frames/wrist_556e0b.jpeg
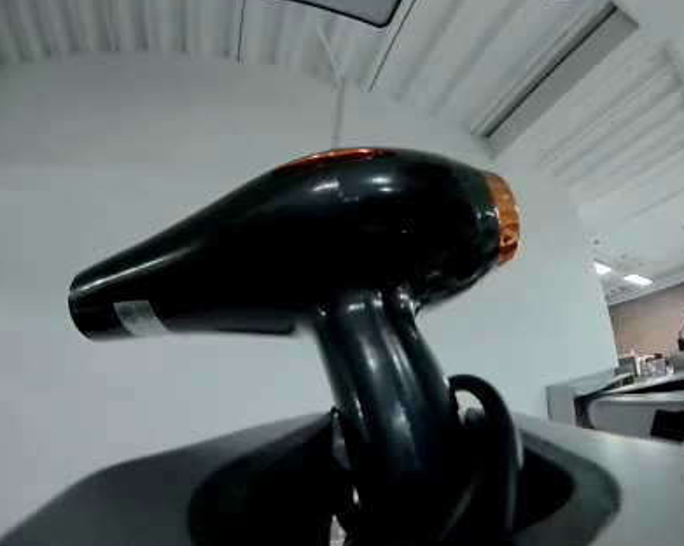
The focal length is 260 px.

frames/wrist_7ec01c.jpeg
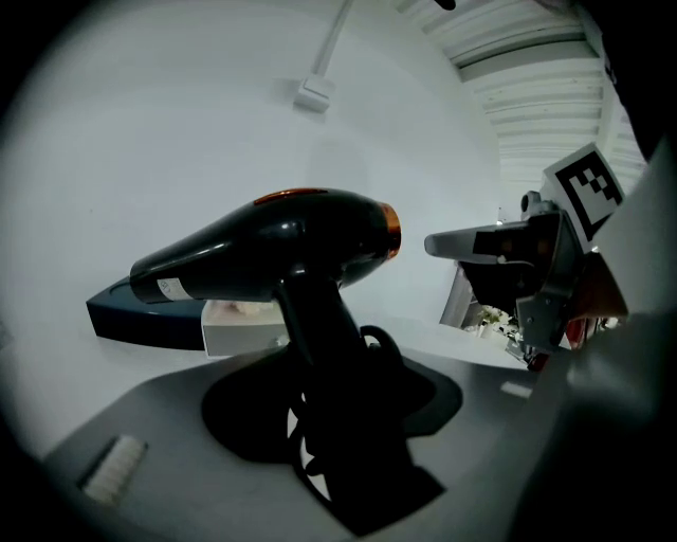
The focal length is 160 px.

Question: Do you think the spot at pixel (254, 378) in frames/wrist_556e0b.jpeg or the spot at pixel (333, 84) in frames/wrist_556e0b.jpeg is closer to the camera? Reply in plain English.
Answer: Comparing the spot at pixel (254, 378) in frames/wrist_556e0b.jpeg with the spot at pixel (333, 84) in frames/wrist_556e0b.jpeg, the nearer to the camera is the spot at pixel (254, 378) in frames/wrist_556e0b.jpeg.

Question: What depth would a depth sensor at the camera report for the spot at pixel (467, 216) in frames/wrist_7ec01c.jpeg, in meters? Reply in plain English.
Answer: Relative to the camera, the spot at pixel (467, 216) in frames/wrist_7ec01c.jpeg sits at a depth of 0.812 meters.

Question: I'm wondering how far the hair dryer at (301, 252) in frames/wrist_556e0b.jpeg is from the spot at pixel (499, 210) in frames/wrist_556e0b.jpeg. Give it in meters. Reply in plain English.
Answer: The spot at pixel (499, 210) in frames/wrist_556e0b.jpeg and the hair dryer at (301, 252) in frames/wrist_556e0b.jpeg sit about 0.087 meters from each other.

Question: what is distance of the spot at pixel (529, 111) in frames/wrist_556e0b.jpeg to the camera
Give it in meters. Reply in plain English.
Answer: From where the picture was taken, the spot at pixel (529, 111) in frames/wrist_556e0b.jpeg is about 1.171 meters away.

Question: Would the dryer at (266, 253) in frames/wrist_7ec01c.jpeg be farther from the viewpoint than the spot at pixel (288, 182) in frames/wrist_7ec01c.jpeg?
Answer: no

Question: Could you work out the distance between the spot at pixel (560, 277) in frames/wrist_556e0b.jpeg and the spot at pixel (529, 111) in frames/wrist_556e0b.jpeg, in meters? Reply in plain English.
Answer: The real-world distance between the spot at pixel (560, 277) in frames/wrist_556e0b.jpeg and the spot at pixel (529, 111) in frames/wrist_556e0b.jpeg is approximately 1.041 meters.

